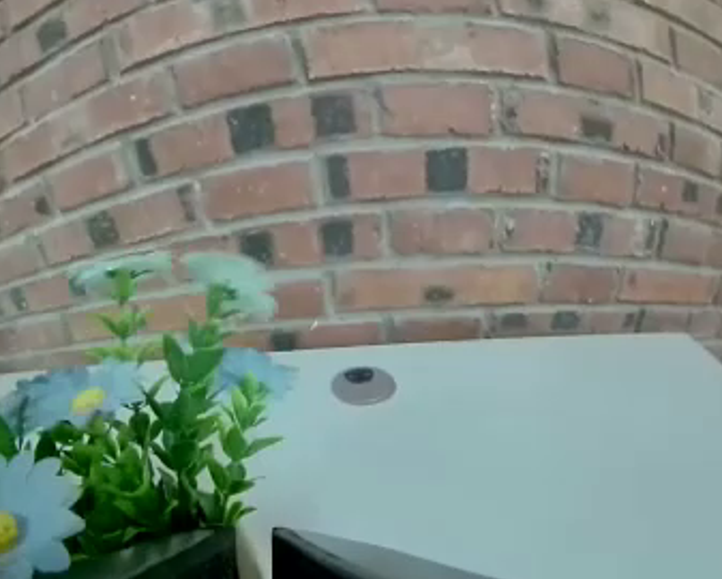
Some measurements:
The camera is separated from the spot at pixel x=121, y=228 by 11.9 inches.
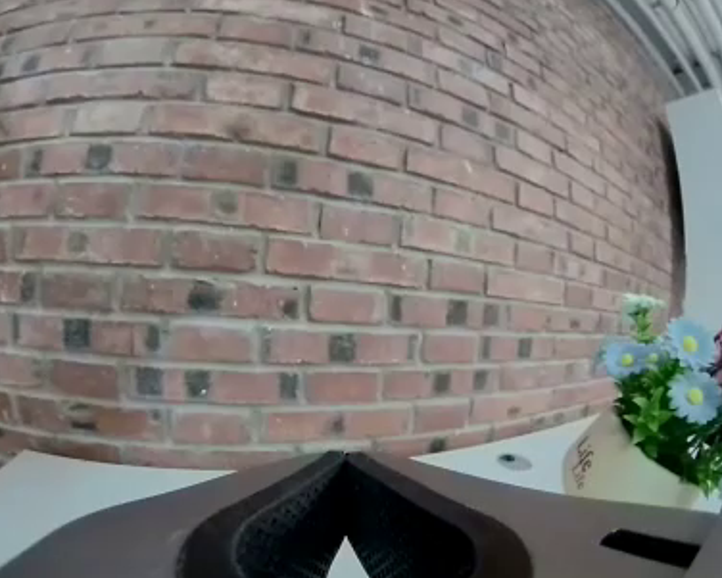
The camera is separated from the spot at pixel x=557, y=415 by 22.6 inches.
